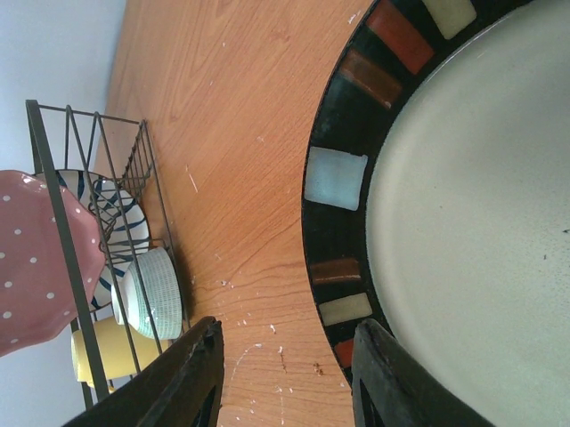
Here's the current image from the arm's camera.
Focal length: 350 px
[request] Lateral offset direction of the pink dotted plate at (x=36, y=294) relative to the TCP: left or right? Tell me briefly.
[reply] Left for the pink dotted plate.
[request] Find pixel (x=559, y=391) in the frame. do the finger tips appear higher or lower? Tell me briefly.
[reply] The finger tips are higher in the frame.
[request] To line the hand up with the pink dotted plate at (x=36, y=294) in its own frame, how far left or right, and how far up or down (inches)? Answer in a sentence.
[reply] It's 10.8 in left and 7.1 in down in the gripper's frame.
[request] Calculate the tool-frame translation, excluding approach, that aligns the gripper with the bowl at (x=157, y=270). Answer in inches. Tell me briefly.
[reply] Move the gripper 5.8 in left and 6.5 in down.
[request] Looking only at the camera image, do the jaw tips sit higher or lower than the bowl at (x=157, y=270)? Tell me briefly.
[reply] The jaw tips are lower in the camera image.
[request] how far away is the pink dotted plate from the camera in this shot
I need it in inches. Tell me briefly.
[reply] Depth: 14.8 in.
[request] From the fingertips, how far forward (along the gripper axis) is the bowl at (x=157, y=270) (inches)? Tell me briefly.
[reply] Close to 9.5 in.
